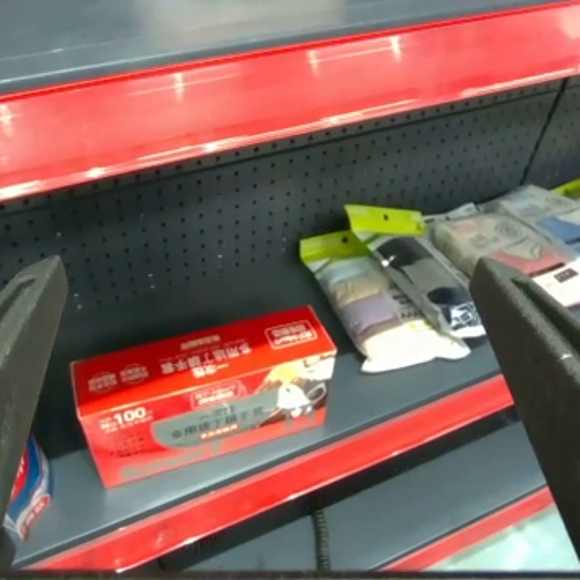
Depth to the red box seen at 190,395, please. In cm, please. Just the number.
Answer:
47.0
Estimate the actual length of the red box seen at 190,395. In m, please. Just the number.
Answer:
0.235
